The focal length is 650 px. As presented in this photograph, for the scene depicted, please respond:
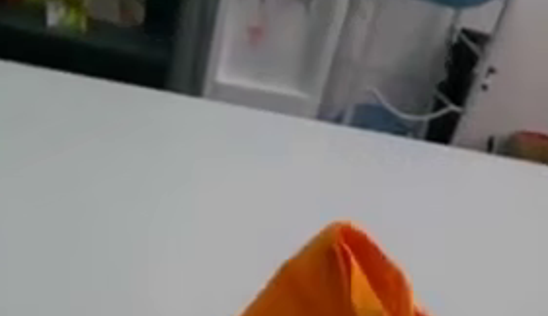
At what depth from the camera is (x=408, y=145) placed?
2.172ft

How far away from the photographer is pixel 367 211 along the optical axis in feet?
1.724

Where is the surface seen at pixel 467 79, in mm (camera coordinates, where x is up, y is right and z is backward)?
(229, 559, -1824)

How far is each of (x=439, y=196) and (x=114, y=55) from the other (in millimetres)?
1196

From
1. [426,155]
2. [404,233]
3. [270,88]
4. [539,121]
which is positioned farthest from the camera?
[539,121]

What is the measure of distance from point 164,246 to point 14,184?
0.353 feet

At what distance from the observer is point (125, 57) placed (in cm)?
163.3

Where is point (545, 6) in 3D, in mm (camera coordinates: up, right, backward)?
(479, 854, -1968)

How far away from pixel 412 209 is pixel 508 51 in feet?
5.449

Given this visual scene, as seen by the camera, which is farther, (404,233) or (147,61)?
(147,61)

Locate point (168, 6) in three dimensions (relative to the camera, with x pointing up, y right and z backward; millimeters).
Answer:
(392, -265, -1811)

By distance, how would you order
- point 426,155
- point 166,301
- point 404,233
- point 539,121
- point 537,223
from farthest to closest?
point 539,121, point 426,155, point 537,223, point 404,233, point 166,301

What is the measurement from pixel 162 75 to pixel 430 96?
0.824 m

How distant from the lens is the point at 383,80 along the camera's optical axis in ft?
6.668

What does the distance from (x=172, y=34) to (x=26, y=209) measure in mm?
1416

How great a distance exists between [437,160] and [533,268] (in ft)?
0.570

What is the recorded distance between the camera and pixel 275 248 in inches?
17.70

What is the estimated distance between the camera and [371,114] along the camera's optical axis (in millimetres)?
1914

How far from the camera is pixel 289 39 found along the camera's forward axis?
1.595 m

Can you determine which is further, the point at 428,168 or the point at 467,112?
the point at 467,112

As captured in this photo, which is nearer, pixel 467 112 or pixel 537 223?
pixel 537 223

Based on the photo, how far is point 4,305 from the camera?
35.4cm

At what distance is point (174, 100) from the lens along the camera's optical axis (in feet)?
2.032
